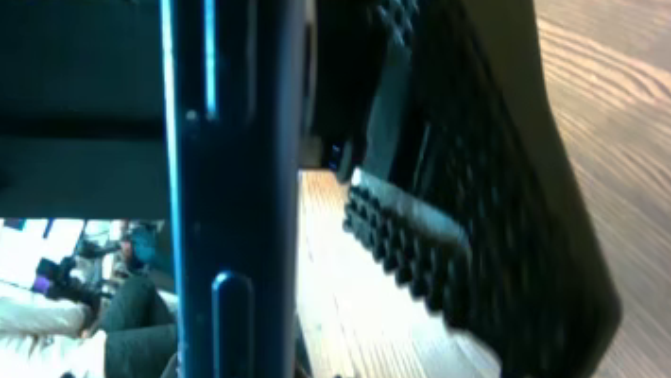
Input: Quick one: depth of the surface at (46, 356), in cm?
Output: About 164.5 cm
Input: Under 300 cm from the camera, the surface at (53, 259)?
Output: Yes
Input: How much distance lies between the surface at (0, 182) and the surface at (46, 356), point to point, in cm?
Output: About 173.9 cm
